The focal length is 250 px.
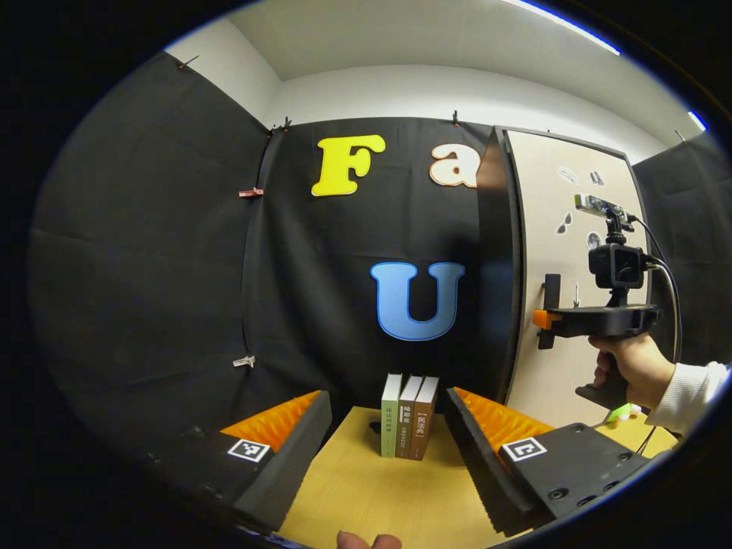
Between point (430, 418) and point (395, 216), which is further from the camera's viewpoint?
point (395, 216)

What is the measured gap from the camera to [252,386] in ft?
2.49

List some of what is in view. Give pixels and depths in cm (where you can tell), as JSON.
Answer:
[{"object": "cabinet door", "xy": [571, 229], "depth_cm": 32.2}, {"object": "bare wooden table", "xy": [373, 503]}]

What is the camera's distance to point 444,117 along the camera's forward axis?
33.17 inches

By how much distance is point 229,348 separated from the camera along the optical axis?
27.45 inches

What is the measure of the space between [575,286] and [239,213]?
1004 millimetres

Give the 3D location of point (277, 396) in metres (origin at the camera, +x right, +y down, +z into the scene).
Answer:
(-0.367, 0.553, 0.821)

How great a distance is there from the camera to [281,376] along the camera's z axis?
2.735 feet

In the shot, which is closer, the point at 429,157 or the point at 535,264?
the point at 535,264

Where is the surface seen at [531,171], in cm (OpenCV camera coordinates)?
(31.4, -23.0, 35.0)

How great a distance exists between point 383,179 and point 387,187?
41 millimetres

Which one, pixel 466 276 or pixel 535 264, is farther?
pixel 466 276

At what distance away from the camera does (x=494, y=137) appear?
16.47 inches

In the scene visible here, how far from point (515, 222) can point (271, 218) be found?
813 millimetres

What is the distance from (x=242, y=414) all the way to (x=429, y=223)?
1053 millimetres

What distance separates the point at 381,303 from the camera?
33.86 inches

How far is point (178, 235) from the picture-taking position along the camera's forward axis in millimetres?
531

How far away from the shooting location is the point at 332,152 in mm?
878
